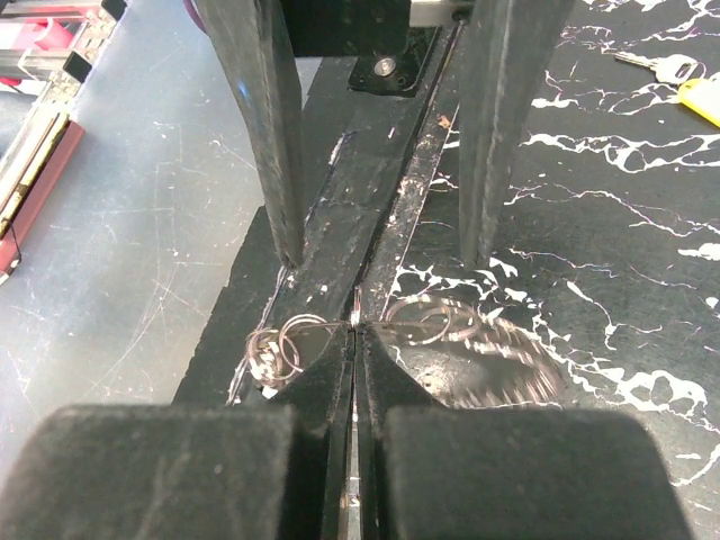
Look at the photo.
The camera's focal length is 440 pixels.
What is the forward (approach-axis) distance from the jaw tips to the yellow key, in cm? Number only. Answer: 21
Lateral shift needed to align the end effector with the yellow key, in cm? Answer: right by 23
